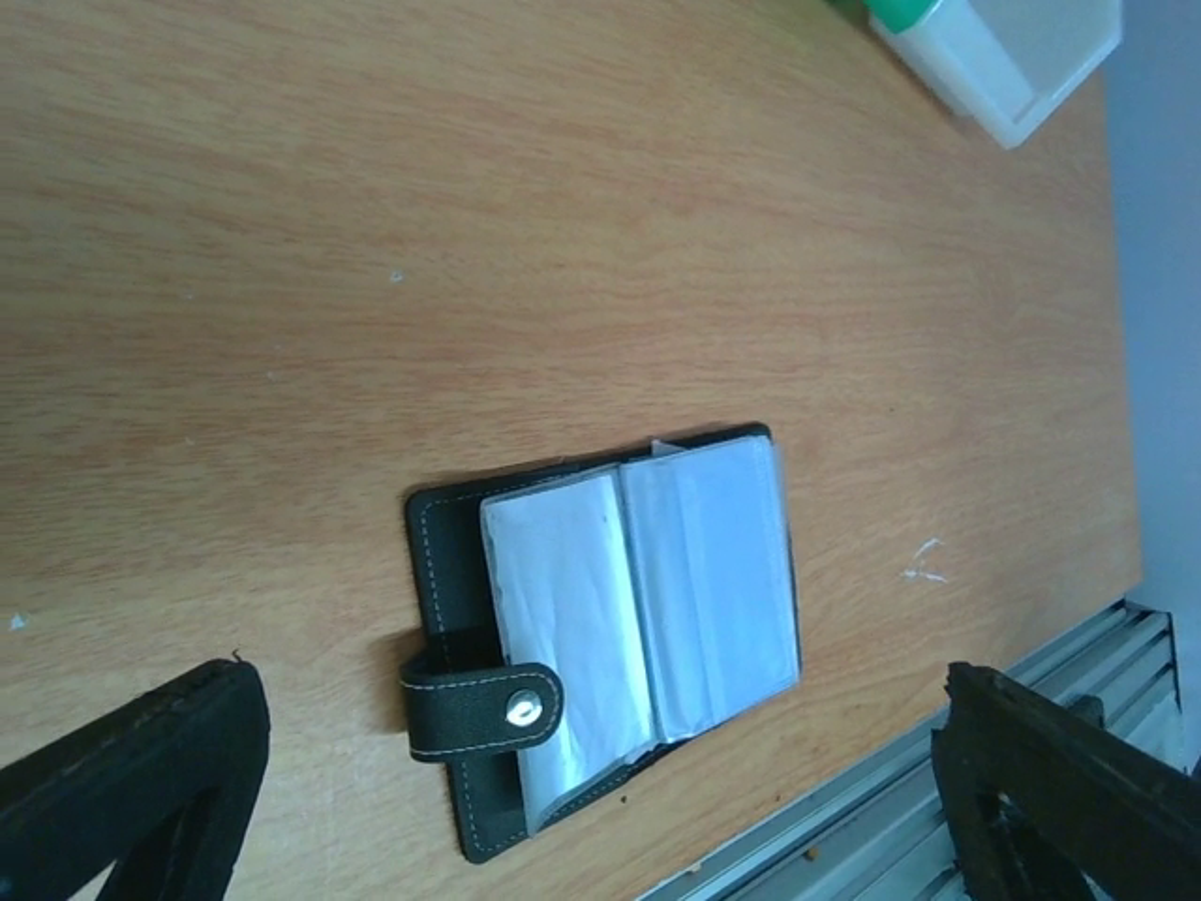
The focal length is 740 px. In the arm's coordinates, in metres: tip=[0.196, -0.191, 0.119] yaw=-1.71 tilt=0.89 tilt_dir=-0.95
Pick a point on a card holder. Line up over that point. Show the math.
Card holder: at (610, 629)
Going straight down, the gripper lands at: (298, 620)
Error right in the image ~ 0.093 m
Error up in the image ~ -0.008 m
Image right, in the arm's axes = (cos(yaw), sin(yaw)) = (cos(-1.71), sin(-1.71)) = (-0.139, -0.990)
Image up, in the arm's axes = (-sin(yaw), cos(yaw)) = (0.990, -0.139)
Move = error right * image right + error up * image up = 0.093 * (-0.139, -0.990) + (-0.008) * (0.990, -0.139) = (-0.021, -0.091) m
Target = tip + move = (0.196, -0.191) + (-0.021, -0.091) = (0.175, -0.282) m
Distance to move = sqrt((-0.021)**2 + (-0.091)**2) = 0.093 m
Already lined up (within 0.02 m)? 0.093 >= 0.02, so no
